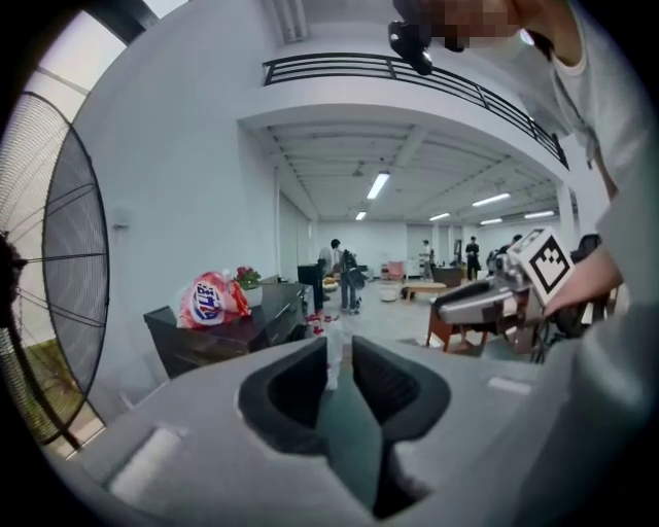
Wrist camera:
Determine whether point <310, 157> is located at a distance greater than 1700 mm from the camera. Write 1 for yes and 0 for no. 1
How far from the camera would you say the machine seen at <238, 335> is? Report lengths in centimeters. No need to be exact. approximately 32 cm
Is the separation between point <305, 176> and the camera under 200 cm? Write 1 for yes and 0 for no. 0
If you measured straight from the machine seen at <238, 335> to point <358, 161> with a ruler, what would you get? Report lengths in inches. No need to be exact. approximately 110 in
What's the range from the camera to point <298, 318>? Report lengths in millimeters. approximately 626 mm
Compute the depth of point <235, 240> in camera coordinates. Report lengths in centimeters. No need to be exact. approximately 128 cm
